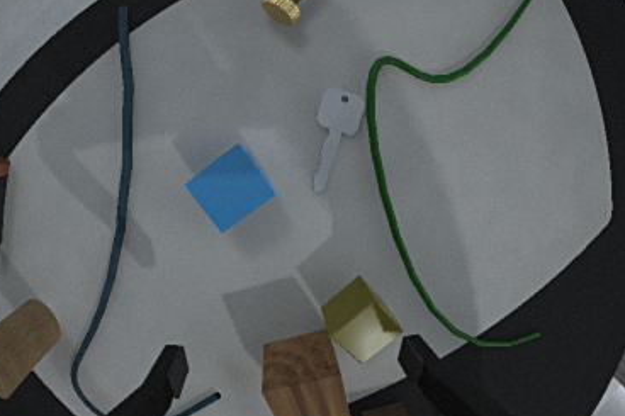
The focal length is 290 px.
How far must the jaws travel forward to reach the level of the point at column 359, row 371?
approximately 4.3 cm

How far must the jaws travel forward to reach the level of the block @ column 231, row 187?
approximately 1.8 cm

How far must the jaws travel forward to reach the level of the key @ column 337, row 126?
approximately 3.7 cm

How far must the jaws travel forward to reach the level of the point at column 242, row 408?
approximately 4.5 cm

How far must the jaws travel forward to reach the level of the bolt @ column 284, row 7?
approximately 2.1 cm

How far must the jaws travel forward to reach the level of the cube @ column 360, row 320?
approximately 1.1 cm

